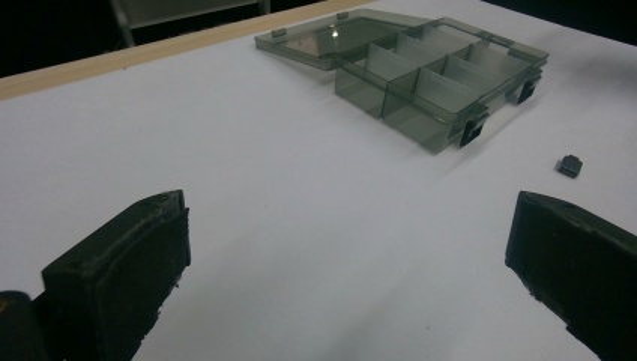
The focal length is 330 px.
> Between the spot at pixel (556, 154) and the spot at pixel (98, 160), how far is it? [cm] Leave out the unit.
39.0
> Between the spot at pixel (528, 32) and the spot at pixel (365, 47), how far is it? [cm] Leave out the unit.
32.8
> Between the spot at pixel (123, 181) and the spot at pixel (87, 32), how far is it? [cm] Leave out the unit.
128.8
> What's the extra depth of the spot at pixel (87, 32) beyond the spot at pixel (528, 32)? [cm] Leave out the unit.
68.6
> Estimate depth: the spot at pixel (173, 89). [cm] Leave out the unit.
33.1
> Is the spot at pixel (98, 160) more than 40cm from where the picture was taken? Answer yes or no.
no
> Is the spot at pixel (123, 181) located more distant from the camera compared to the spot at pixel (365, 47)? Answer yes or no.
no
